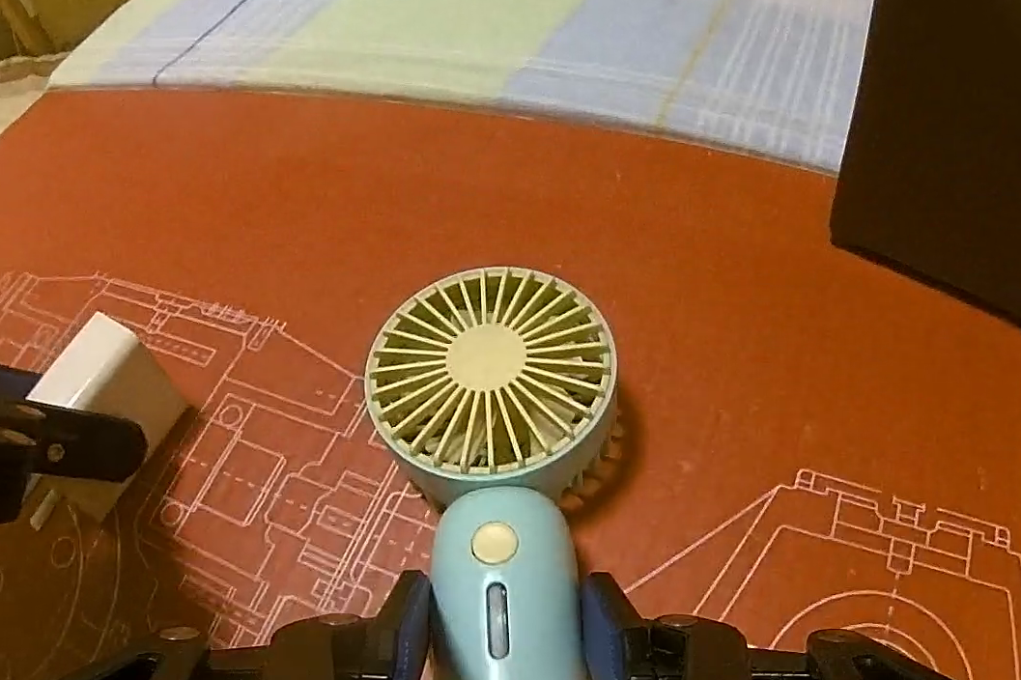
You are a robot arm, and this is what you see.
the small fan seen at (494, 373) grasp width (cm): 5.3
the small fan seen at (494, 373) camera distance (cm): 15.5
